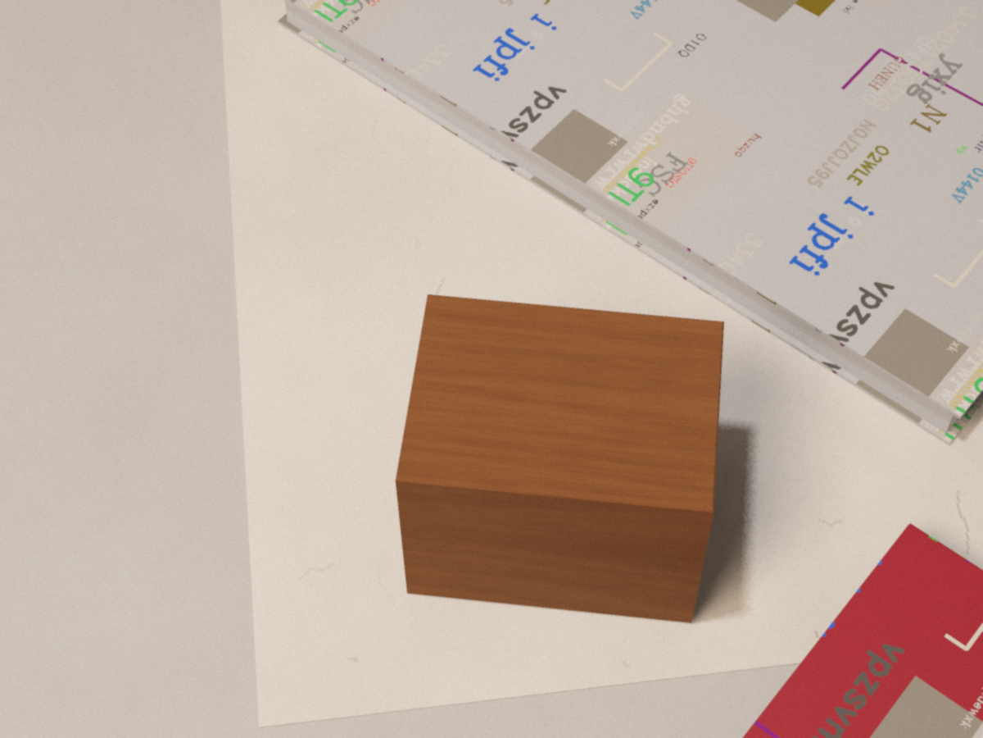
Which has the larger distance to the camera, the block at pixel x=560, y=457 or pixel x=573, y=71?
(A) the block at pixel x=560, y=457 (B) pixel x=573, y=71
B

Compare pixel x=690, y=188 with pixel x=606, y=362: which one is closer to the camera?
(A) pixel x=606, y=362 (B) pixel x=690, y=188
A

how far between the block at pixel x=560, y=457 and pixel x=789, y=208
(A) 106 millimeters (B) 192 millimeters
A

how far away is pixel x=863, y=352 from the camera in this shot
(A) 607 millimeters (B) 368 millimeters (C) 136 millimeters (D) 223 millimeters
B

